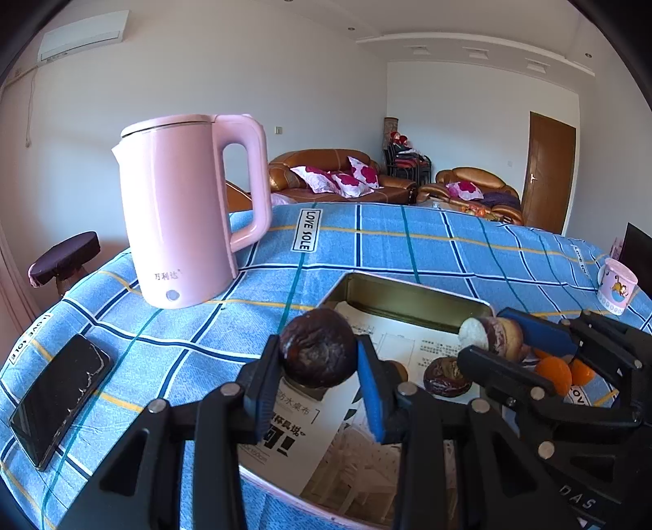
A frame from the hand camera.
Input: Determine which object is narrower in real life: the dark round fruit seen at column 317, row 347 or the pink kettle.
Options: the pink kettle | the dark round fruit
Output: the dark round fruit
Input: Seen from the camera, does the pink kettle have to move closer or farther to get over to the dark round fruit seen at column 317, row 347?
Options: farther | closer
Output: closer
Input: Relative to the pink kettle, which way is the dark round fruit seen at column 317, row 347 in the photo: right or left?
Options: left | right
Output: right
